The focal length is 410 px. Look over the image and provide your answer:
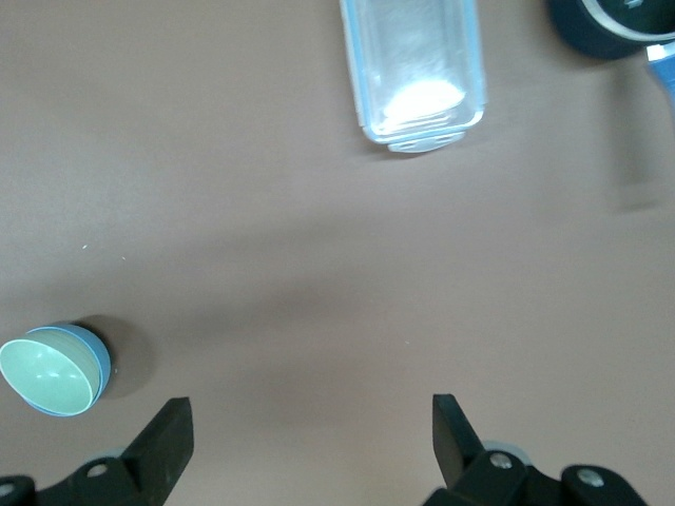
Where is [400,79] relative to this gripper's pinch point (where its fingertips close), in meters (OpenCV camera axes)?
(0.078, -0.256, 0.293)

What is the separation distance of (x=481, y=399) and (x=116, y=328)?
1.815 ft

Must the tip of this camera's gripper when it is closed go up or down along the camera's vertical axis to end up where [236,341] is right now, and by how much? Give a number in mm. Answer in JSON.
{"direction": "down", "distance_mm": 68}

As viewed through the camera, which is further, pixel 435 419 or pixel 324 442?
pixel 324 442

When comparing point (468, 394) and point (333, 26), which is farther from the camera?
point (468, 394)

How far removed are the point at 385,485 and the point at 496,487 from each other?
0.613m

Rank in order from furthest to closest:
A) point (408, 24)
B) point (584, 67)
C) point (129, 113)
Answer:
1. point (129, 113)
2. point (584, 67)
3. point (408, 24)

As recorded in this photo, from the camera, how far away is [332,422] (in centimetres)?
61.5

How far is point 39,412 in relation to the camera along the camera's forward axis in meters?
0.649

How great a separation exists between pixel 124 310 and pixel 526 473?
2.057 feet

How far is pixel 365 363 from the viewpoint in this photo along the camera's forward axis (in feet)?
1.950

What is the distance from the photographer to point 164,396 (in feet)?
2.060

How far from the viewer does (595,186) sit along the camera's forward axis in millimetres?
523

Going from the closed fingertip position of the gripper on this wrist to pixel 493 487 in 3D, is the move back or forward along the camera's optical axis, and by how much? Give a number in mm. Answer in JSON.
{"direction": "back", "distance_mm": 70}

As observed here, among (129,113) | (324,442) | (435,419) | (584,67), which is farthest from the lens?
(324,442)

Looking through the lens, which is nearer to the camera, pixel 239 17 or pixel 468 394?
pixel 239 17

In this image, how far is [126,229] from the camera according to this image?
0.582m

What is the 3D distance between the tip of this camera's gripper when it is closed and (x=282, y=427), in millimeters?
509

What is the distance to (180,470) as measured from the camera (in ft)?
0.450

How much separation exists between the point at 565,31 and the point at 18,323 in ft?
2.810

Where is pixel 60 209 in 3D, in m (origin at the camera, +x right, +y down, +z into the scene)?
(-0.403, -0.066, 0.583)

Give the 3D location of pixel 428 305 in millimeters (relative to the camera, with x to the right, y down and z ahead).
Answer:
(123, 70, 569)

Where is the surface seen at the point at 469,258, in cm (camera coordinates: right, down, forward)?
(17.6, 0.6, 55.4)

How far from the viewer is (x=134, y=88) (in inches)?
21.34

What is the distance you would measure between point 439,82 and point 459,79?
2.2cm

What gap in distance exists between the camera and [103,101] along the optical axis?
548mm

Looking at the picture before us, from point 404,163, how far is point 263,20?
255mm
